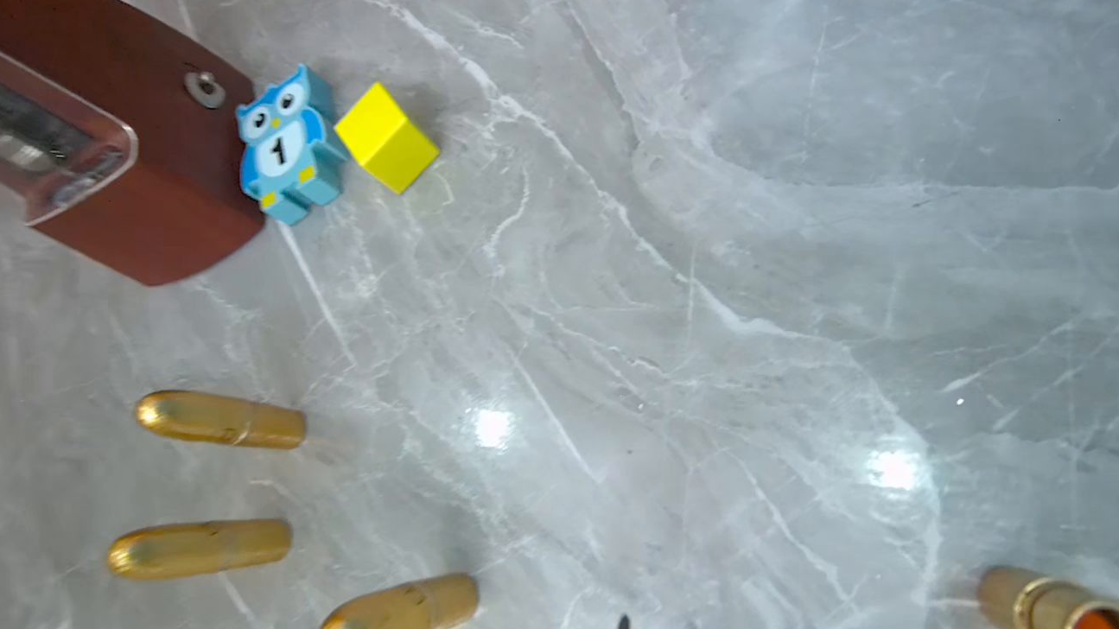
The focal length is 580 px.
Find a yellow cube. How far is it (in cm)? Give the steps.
Position in the image: (391, 148)
Opposite edges: (361, 165), (408, 118)
Size in the image = sqrt((408 - 361)^2 + (165 - 118)^2) = 66 px
Physical size: about 2.9 cm
Depth = focal length * physical size / size in the image = 580 * 2.9 / 66 = 25.5 cm
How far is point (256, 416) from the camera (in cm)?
25.5
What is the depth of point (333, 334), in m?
0.287
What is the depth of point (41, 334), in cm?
37.3
